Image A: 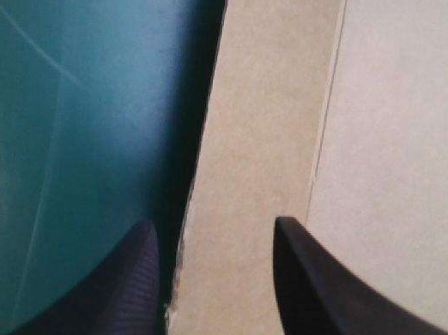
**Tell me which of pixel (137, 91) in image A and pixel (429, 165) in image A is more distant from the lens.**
pixel (429, 165) in image A

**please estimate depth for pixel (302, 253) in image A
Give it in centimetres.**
9.7cm

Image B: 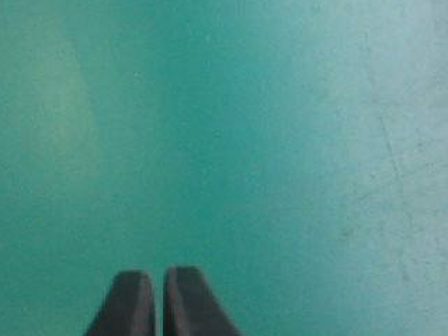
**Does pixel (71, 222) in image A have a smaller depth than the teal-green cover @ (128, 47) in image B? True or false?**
true

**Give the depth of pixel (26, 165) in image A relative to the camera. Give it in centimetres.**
20.1cm

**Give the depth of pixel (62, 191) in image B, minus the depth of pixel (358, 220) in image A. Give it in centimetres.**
8.2cm

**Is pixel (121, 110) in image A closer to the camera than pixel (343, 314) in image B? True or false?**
true

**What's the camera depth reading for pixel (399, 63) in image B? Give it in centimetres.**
34.9cm

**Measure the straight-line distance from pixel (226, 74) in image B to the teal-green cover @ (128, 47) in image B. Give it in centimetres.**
5.8cm

